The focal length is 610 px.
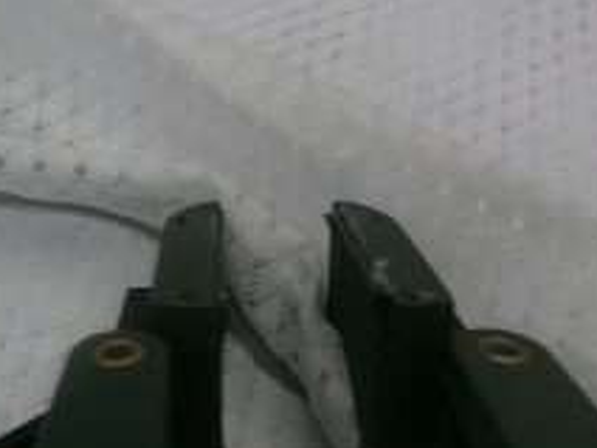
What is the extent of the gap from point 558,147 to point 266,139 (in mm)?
64

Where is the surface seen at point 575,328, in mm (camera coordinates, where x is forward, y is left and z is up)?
(100, -43, -16)

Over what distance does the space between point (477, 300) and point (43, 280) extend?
0.242 feet

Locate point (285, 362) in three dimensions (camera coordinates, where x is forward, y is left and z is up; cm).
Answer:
(9.3, 0.2, -2.1)

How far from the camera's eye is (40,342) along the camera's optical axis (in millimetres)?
95

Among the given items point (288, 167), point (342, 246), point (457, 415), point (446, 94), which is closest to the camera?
point (457, 415)

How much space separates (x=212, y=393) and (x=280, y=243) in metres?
0.032

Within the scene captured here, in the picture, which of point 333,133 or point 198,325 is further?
point 333,133

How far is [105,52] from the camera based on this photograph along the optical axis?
0.123m

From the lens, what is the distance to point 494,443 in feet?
0.203

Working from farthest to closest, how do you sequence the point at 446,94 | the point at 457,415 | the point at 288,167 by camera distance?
the point at 446,94, the point at 288,167, the point at 457,415

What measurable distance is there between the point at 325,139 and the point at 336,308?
0.038 meters

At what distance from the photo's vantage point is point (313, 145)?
4.61 inches

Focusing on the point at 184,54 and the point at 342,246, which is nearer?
the point at 342,246

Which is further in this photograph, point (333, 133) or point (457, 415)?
point (333, 133)

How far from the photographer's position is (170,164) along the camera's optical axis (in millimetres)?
115

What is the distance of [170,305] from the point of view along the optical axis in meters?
0.073

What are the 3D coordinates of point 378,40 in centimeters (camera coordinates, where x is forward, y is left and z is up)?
(14.8, -1.9, 4.3)

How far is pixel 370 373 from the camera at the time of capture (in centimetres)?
7.7

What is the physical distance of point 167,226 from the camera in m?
0.094

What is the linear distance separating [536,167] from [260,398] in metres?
0.072

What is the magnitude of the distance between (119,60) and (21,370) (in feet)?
0.213

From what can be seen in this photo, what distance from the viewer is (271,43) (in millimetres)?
144
